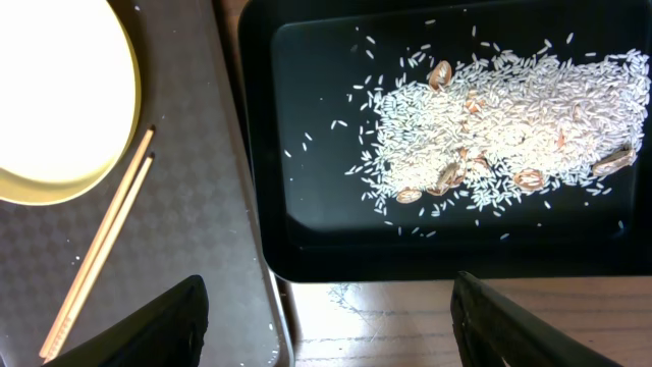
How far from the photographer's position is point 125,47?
235 millimetres

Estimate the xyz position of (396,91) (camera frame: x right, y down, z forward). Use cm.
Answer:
(5.2, -6.3, 23.1)

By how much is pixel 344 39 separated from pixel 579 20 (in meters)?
0.152

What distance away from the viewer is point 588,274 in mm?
203

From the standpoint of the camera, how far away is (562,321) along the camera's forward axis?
0.831ft

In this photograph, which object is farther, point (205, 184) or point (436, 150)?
point (205, 184)

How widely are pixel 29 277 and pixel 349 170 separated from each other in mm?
300

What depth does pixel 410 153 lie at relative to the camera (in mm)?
237

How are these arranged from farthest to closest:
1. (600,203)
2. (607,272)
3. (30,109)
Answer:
1. (30,109)
2. (600,203)
3. (607,272)

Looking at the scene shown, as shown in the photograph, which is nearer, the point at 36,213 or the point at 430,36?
the point at 430,36

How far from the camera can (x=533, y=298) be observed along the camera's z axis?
0.252 metres

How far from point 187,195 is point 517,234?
25.3 centimetres

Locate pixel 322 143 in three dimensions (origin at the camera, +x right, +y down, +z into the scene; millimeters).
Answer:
(0, -28, 243)

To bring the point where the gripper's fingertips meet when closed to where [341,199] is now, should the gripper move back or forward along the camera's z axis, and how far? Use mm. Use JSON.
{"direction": "forward", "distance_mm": 155}

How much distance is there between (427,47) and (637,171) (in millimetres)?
168

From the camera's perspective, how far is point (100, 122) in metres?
0.256

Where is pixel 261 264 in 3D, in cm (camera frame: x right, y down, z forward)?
(-5.0, 6.6, 26.6)

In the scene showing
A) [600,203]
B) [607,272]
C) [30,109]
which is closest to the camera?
[607,272]

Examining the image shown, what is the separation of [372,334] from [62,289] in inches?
10.80

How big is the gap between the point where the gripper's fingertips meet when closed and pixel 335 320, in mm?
196

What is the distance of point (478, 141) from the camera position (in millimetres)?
230

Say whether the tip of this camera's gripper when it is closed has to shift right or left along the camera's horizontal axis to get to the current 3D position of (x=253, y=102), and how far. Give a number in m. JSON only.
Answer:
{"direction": "left", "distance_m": 0.047}

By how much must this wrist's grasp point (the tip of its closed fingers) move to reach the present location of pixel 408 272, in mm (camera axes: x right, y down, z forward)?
(58, 27, 131)

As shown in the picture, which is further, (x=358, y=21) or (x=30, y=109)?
(x=30, y=109)

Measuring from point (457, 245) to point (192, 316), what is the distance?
20.9 centimetres

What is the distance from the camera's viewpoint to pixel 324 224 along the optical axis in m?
0.256

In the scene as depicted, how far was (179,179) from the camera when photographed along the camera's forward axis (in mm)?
260
